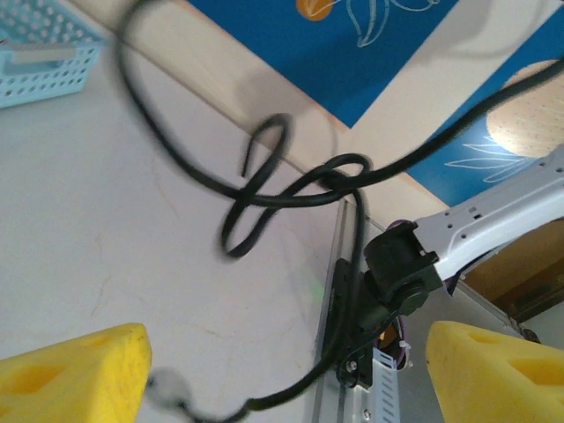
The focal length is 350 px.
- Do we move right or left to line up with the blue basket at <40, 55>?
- Left.
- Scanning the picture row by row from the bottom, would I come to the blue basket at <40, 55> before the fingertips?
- No.
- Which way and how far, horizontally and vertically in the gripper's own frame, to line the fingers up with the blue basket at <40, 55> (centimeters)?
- Left 25 cm, up 6 cm.
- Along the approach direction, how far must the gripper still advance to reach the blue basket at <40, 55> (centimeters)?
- 32 cm.
